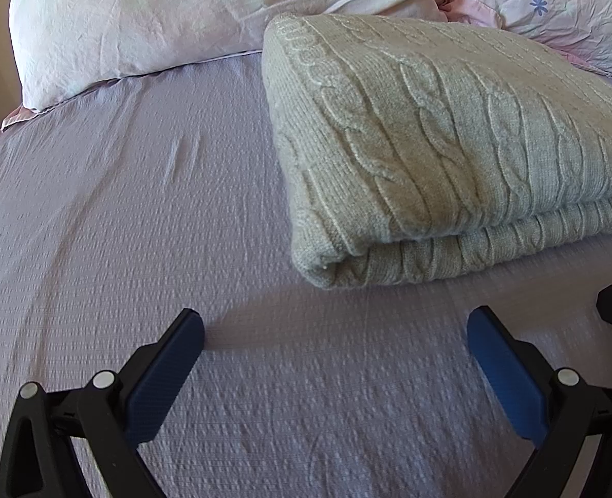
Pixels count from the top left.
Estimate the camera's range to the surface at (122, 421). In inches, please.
From the lens, the surface at (122, 421) is about 2.3 inches away.
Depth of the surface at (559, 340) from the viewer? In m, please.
In this image, the depth of the surface at (559, 340) is roughly 0.095 metres.
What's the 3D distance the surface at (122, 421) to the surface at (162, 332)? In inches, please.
The surface at (122, 421) and the surface at (162, 332) are 2.2 inches apart.
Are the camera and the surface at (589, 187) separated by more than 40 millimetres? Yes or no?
Yes
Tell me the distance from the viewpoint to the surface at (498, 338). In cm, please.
From the lens, the surface at (498, 338) is about 8.1 centimetres away.
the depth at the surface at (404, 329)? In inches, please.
The camera sees the surface at (404, 329) at a depth of 4.2 inches.
